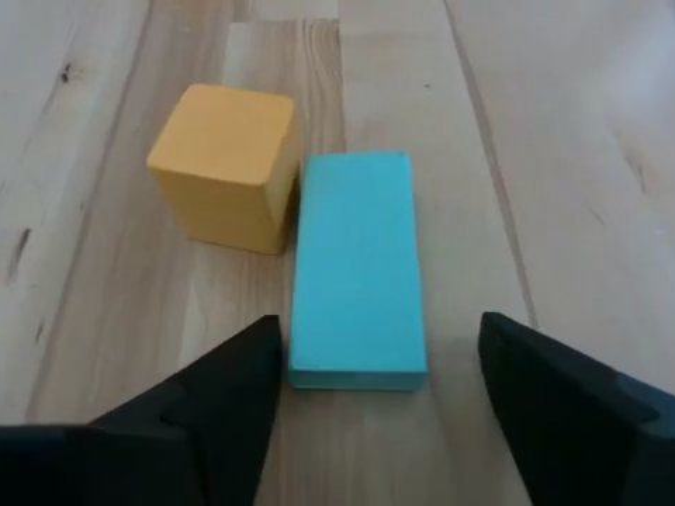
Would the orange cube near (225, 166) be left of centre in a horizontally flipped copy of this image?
No.
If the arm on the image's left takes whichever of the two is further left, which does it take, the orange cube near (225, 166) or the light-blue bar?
The orange cube.
